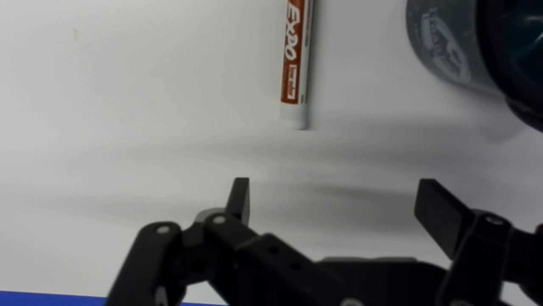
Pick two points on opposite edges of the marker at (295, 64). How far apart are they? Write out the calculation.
True span ≈ 1.7 cm
Edge pixels: (283, 63), (308, 65)
Span in the image = √((308 − 283)² + (65 − 63)²) = 25 px
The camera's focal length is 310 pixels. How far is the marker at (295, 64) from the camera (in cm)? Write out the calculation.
Depth = focal length × true span ÷ span in the image = 310 × 1.7 ÷ 25 = 21.1 cm
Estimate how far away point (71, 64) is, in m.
0.215
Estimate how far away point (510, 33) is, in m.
0.189
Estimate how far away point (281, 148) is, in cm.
23.2
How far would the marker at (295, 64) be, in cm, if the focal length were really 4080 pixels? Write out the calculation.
Depth = focal length × true span ÷ span in the image = 4080 × 1.7 ÷ 25 = 277.4 cm
